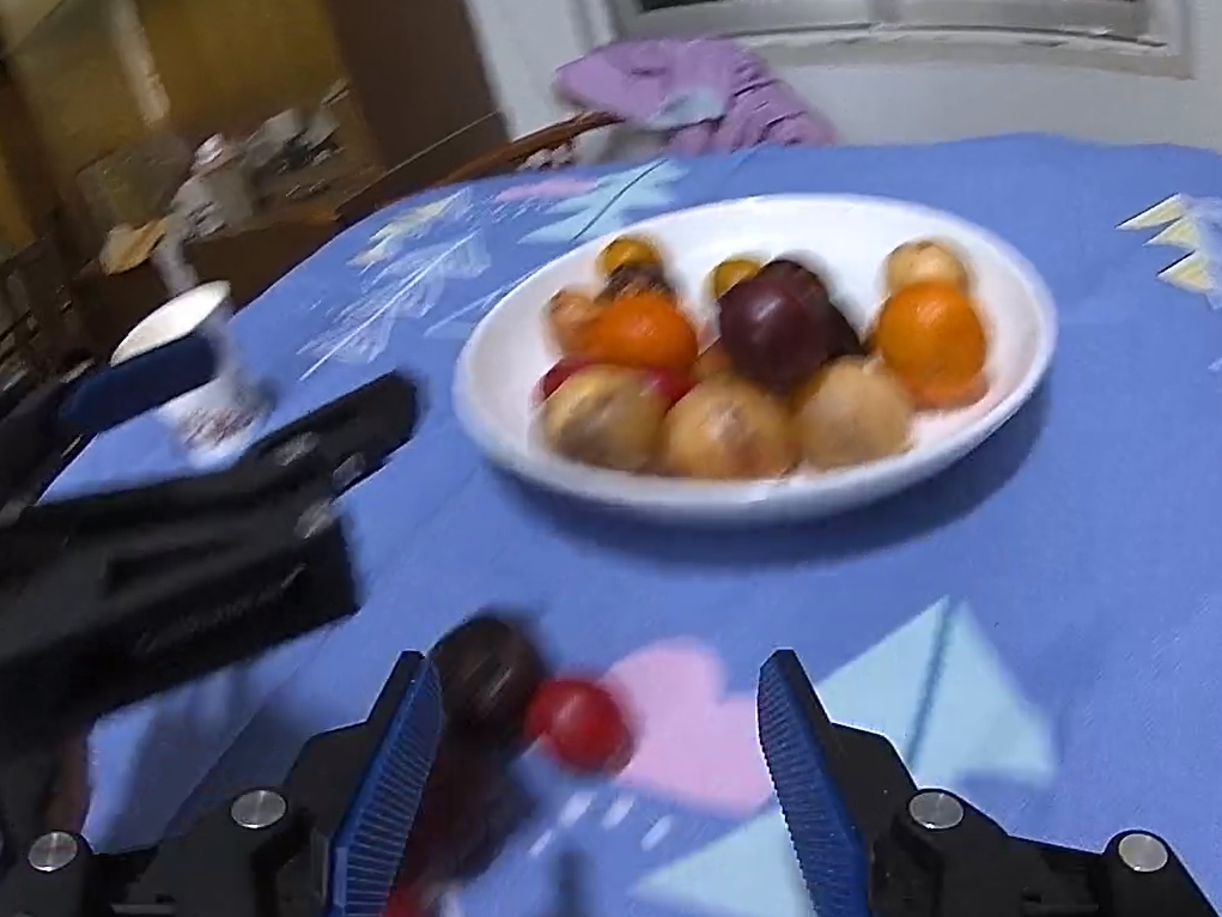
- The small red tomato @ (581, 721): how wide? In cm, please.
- Approx. 3.2 cm
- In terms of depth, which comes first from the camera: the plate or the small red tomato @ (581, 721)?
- The small red tomato
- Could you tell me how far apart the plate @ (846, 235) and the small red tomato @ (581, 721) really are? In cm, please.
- Approx. 29.9 cm
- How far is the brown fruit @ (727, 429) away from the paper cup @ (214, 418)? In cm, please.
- Approx. 30.2 cm
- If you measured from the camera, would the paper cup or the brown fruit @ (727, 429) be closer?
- The brown fruit
